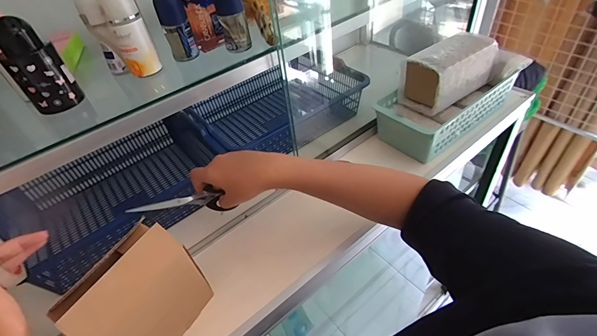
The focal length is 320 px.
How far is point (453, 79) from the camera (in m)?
0.58
